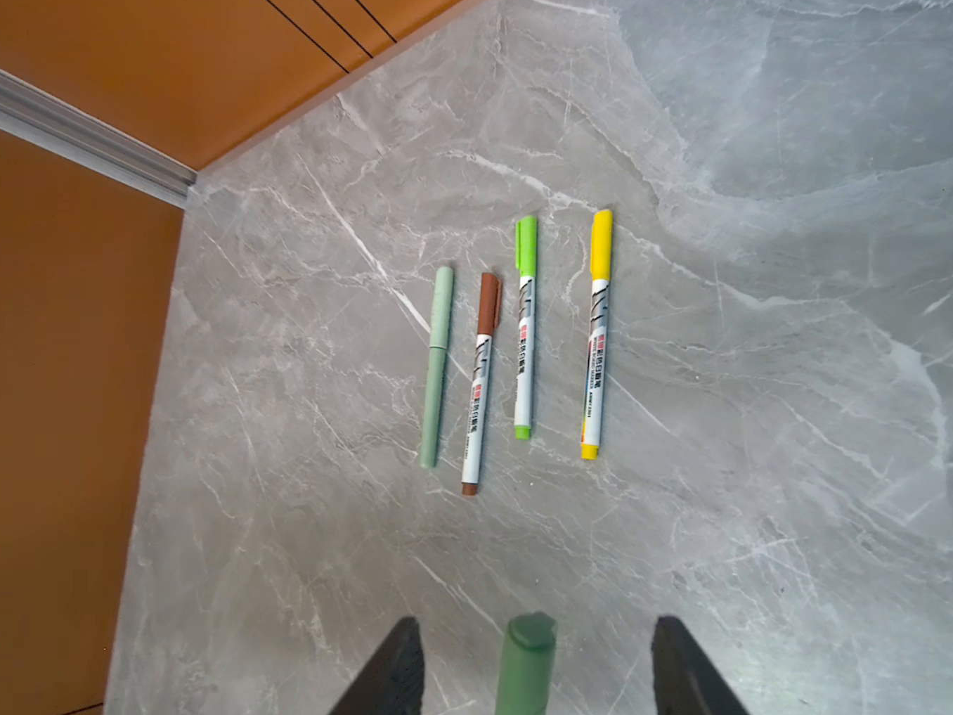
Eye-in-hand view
The lateral correction needed for the sage-green pen near (442, 297) is to the left.
Distance from the claw tips to the green pen cap near (526, 230) is estimated at 0.267m.
Using the gripper's own axes, the move from the fingertips to the yellow pen near (601, 233) is 0.037m to the right, 0.030m up and 0.235m forward.
The image puts the sage-green pen near (442, 297) at a depth of 0.350m.
